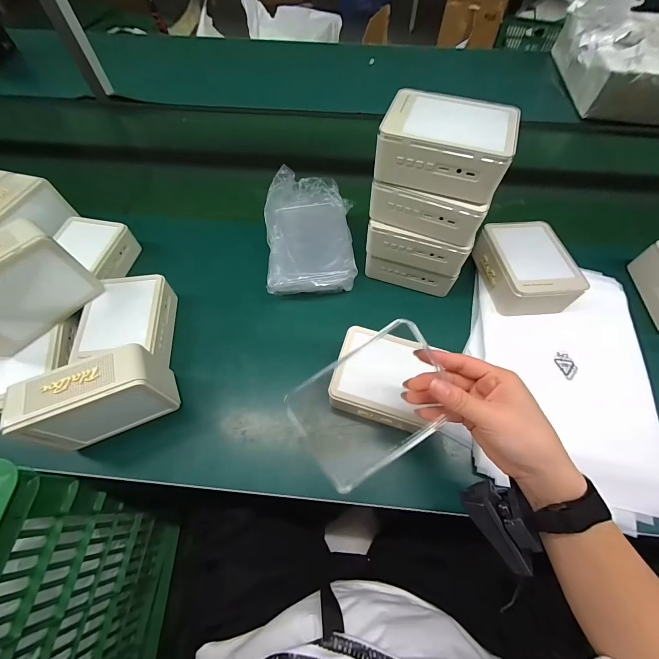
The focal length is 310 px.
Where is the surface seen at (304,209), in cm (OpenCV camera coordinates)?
(-4.1, -20.1, 51.7)

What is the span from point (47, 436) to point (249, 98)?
84.4 cm

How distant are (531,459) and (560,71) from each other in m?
1.143

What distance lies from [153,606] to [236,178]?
94.2cm

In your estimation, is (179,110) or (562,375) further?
(179,110)

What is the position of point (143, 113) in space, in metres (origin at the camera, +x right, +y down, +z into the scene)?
(-0.453, -0.525, 0.747)

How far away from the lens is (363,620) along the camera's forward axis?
14.00 inches

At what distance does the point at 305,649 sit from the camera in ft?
1.020

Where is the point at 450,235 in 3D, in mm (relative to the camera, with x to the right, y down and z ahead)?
(153, -119, 387)

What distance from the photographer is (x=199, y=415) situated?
412 millimetres

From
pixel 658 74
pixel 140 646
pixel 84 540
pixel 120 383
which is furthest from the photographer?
pixel 658 74

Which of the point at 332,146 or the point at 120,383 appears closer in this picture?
the point at 120,383

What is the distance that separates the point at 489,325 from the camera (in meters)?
0.446

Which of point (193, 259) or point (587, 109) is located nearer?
point (193, 259)

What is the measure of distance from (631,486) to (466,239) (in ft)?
1.158

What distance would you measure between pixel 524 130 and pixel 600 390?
821 mm

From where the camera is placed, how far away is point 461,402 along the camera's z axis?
267 millimetres

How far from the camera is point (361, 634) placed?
0.341m

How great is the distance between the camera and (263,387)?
0.436 m

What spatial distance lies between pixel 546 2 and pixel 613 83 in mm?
1740

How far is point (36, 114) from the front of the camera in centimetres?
76.2

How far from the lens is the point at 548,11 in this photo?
1.731 m

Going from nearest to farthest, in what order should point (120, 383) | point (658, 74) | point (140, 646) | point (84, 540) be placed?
point (120, 383), point (84, 540), point (140, 646), point (658, 74)
